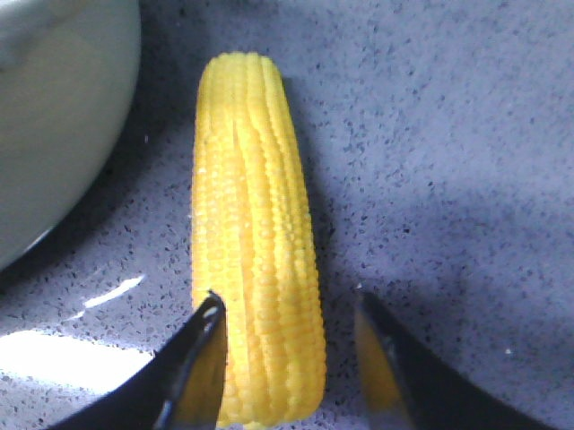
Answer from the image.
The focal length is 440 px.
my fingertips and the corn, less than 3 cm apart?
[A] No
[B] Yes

[A]

